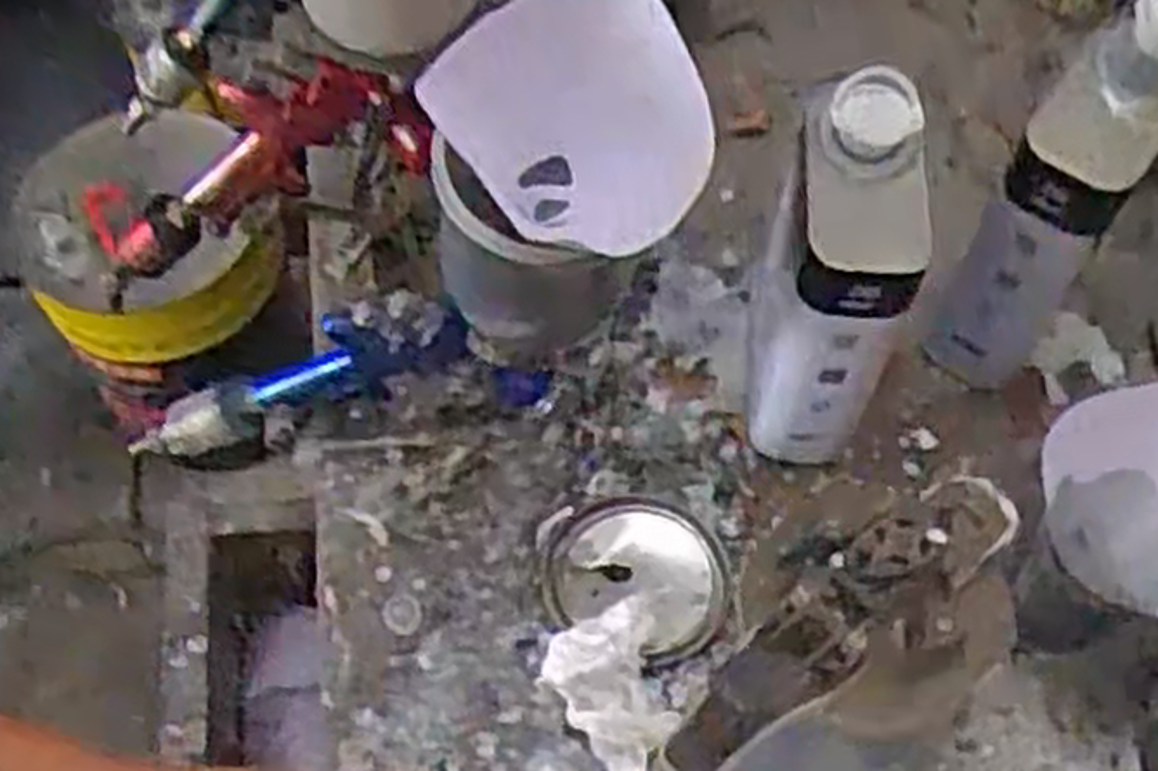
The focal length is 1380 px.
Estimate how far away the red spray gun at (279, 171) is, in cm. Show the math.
Endpoints: (112, 253), (430, 128)
Actual span ~ 20.3 cm
Span in pixels = sqrt((430 - 112)**2 + (253 - 128)**2) = 342 px
Distance from the camera = focal length * actual span / span in pixels = 1380 * 20.3 / 342 = 81.9 cm
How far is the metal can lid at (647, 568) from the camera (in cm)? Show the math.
Endpoints: (537, 579), (730, 579)
Actual span ~ 10.4 cm
Span in pixels = 730 - 537 = 193 px
Distance from the camera = focal length * actual span / span in pixels = 1380 * 10.4 / 193 = 74.4 cm
